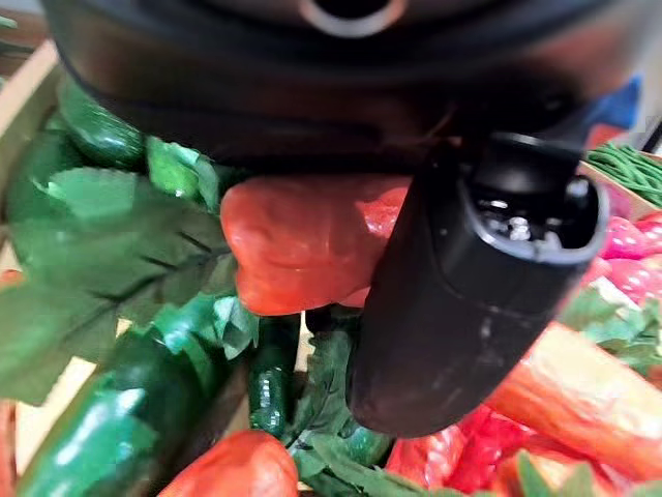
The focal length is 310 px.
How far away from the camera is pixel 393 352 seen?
7.4cm

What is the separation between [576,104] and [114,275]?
5.35 inches

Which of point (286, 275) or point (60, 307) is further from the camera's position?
point (60, 307)

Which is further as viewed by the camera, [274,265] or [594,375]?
[594,375]

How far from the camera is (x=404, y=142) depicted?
0.208ft

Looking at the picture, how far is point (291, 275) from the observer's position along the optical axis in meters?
0.080

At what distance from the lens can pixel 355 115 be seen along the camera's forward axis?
0.180 ft

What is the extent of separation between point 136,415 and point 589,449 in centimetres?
18.1

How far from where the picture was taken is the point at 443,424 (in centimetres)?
8.8

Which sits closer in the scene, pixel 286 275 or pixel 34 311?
pixel 286 275

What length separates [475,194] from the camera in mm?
54

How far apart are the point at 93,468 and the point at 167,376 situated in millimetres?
37

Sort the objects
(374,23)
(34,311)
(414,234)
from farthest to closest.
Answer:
(34,311) > (414,234) > (374,23)

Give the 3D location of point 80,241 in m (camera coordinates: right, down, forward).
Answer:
(-0.093, -0.008, 0.109)

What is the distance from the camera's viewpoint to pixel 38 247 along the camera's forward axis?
10.3 cm

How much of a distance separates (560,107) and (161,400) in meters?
0.160

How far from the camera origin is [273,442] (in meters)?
0.121

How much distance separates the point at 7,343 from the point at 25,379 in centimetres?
3.4

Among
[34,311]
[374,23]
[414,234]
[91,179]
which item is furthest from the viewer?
[91,179]

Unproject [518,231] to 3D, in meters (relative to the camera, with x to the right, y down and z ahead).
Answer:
(0.028, -0.005, 0.052)

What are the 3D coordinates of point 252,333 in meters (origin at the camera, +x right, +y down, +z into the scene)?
(-0.042, 0.032, 0.141)

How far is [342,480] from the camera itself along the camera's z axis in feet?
0.459
